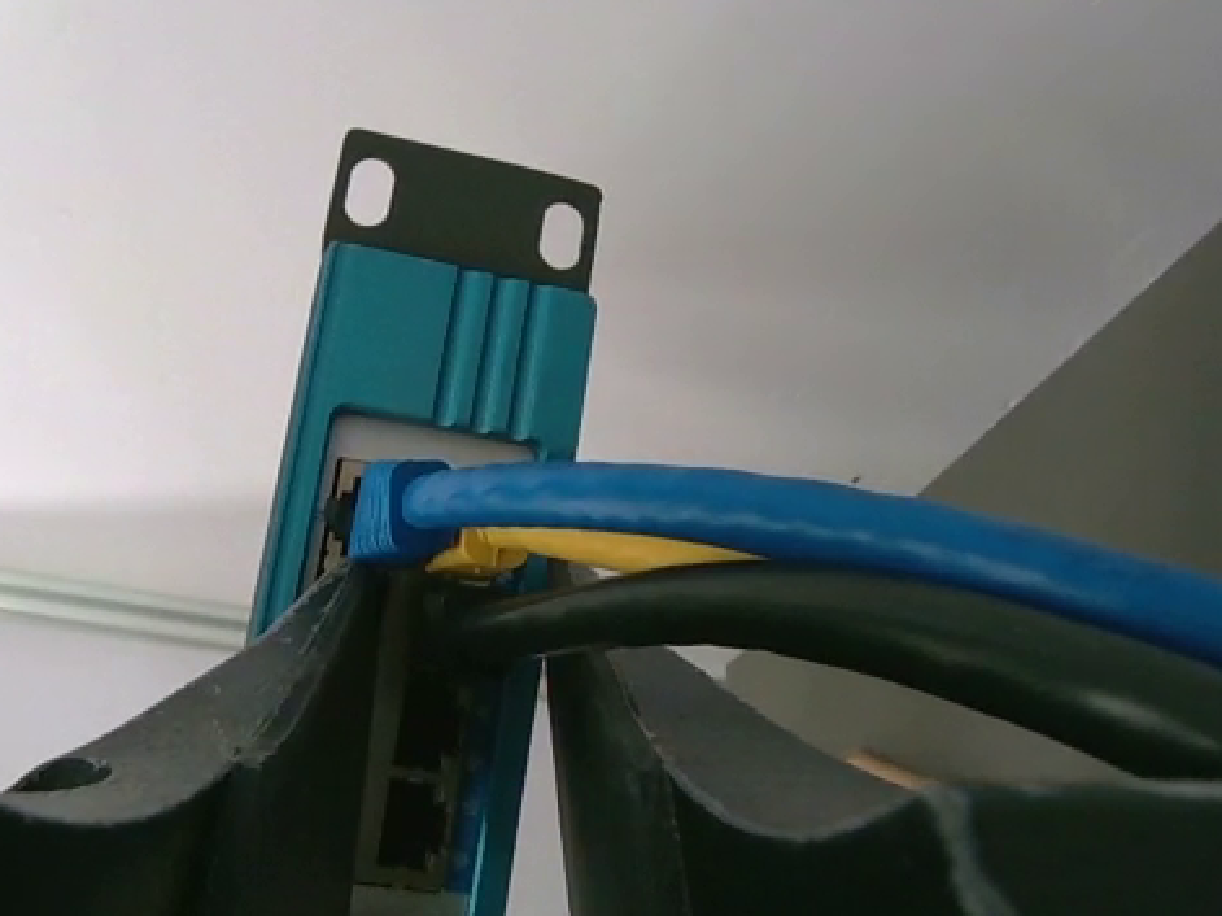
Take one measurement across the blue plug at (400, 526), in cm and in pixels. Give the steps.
Physical size ~ 1.2 cm
Edges: (400, 460), (400, 564)
Size in the image = 564 - 460 = 104 px
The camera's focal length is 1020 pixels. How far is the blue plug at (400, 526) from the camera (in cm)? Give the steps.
Depth = focal length * physical size / size in the image = 1020 * 1.2 / 104 = 11.8 cm
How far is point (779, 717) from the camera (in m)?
0.683
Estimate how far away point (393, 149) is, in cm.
16.1
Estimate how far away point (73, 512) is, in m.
0.672
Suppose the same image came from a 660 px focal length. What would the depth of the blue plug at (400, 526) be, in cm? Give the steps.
Depth = focal length * physical size / size in the image = 660 * 1.2 / 104 = 7.6 cm
